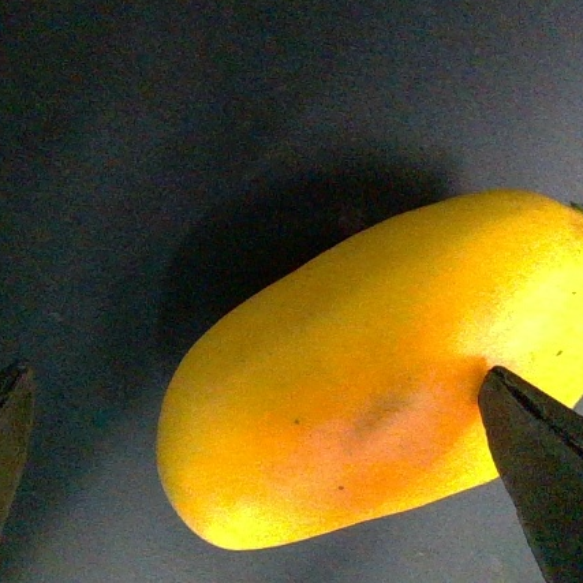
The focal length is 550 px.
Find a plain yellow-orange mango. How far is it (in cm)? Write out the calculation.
Pixel: (318, 413)
Edge pixels: (339, 244), (433, 500)
Size in the image = √((433 − 339)² + (500 − 244)²) = 273 px
Real size ≈ 5.4 cm
Depth = focal length × real size / size in the image = 550 × 5.4 / 273 = 10.9 cm
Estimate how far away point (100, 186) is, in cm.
14.8
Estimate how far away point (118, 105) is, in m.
0.14
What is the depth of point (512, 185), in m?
0.14
